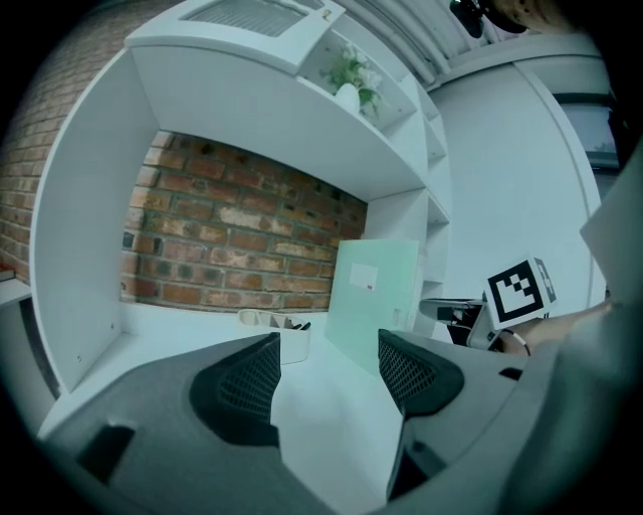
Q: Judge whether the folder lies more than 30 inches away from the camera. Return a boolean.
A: False
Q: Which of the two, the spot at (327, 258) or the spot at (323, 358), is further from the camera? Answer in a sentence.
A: That would be the spot at (327, 258).
